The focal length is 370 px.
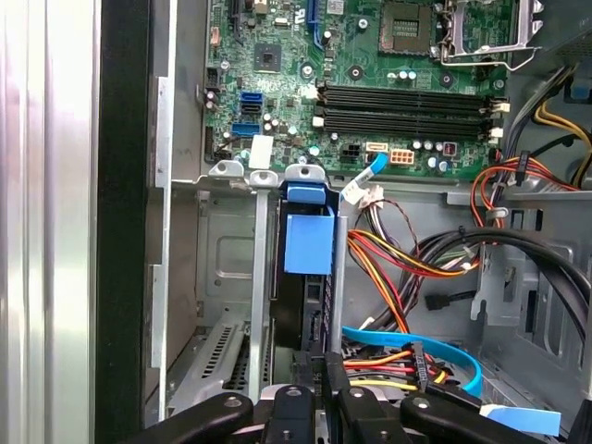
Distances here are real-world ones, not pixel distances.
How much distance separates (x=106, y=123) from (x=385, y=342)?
0.581 feet

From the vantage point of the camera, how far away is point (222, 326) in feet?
0.98

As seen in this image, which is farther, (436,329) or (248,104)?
(436,329)

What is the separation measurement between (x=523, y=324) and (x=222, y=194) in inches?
11.21

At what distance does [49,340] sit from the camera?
0.32 m

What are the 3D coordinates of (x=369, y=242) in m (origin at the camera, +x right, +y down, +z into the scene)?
(0.053, 0.011, 0.262)

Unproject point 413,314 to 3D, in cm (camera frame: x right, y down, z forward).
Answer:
(10.5, 7.9, 32.5)

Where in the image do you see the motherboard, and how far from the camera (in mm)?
(370, 66), 294 mm

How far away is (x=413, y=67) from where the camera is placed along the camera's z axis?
0.968 ft

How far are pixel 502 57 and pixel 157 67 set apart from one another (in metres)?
0.27

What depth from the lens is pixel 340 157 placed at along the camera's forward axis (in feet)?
0.97

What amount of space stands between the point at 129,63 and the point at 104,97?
0.053 feet

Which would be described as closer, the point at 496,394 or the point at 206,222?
the point at 496,394

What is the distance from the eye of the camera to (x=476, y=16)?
0.29 metres

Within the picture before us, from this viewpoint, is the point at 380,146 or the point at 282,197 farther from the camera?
the point at 380,146

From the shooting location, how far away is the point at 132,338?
14.7 centimetres

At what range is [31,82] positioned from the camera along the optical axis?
307mm

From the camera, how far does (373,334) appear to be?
21.0cm

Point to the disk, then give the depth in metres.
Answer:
(307, 277), 0.167 metres
